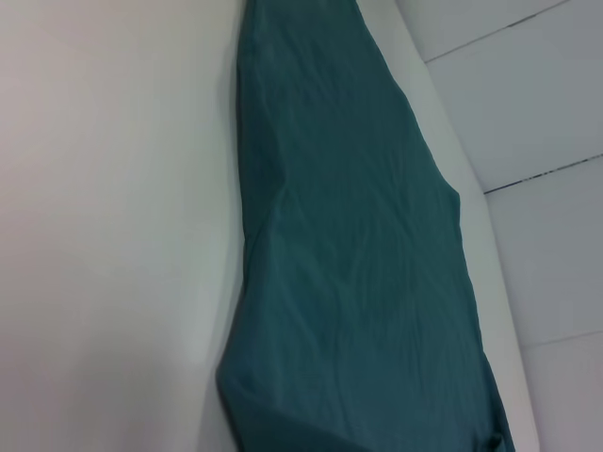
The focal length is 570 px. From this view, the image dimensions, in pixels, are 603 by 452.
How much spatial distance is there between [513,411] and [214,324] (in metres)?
0.684

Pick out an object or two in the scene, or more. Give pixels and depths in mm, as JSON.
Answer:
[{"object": "shirt", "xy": [349, 282], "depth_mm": 366}]

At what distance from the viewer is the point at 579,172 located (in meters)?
1.184

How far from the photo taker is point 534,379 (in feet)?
3.290

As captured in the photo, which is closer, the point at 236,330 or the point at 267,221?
the point at 236,330

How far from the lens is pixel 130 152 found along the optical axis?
0.711 feet

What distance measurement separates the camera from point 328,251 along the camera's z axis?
35.1 cm

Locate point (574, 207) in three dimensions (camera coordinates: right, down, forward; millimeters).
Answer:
(552, -45, 1149)

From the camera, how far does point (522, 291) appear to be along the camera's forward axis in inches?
43.63

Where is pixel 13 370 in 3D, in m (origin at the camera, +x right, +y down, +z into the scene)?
(-0.072, 0.036, 0.147)

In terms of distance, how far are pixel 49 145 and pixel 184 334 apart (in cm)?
8.0

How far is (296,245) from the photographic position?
30.8cm

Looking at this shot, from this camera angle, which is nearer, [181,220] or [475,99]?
[181,220]

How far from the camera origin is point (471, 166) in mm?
1206

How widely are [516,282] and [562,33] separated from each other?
460 mm

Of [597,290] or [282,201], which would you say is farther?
[597,290]

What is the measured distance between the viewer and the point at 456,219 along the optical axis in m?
0.802

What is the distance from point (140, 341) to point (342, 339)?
0.160m
